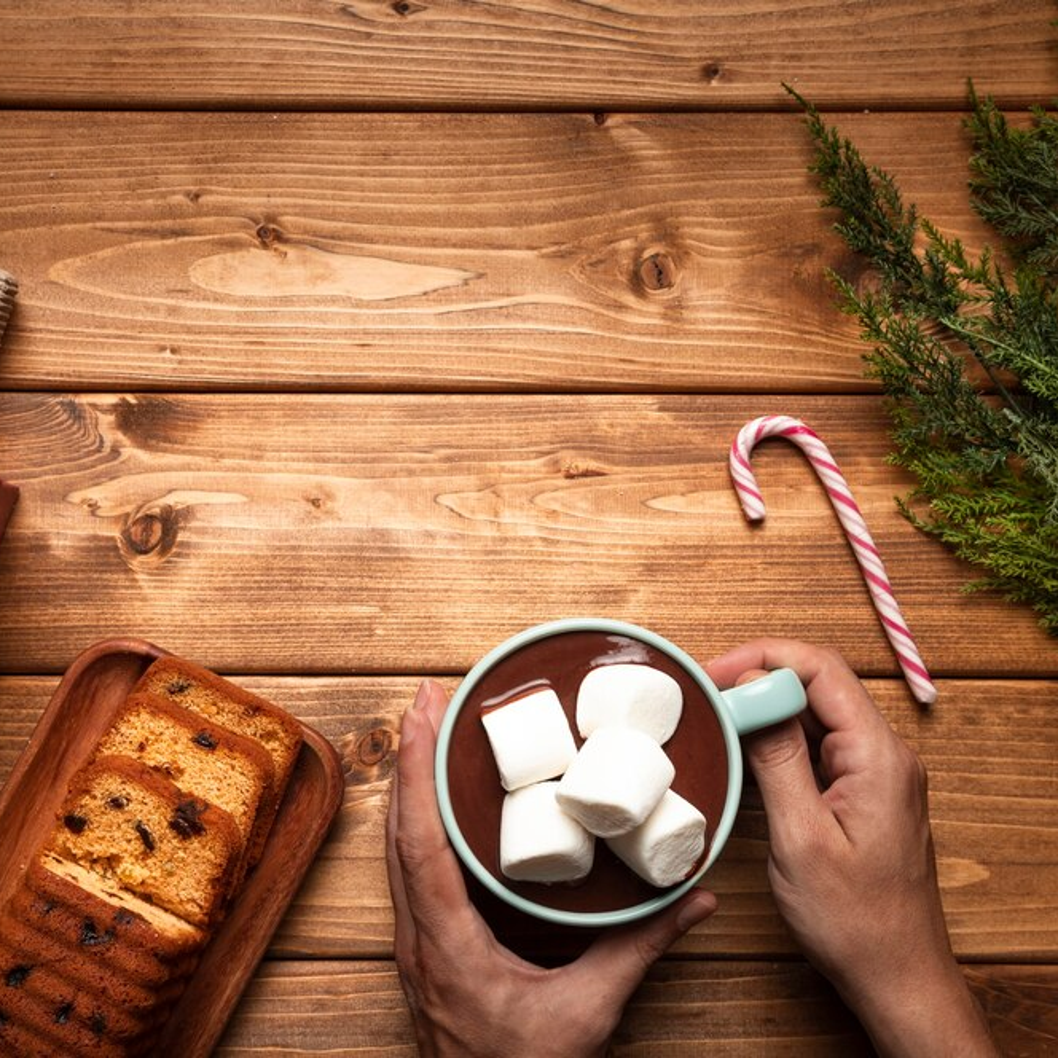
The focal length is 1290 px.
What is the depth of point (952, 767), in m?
0.52
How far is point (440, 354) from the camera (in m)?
0.53
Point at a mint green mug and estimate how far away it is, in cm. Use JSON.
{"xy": [685, 749], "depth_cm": 43.9}
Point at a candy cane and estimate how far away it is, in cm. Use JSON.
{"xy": [850, 525], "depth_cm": 52.0}
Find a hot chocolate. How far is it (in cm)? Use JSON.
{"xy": [564, 682], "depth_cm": 44.1}
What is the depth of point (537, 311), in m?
0.54
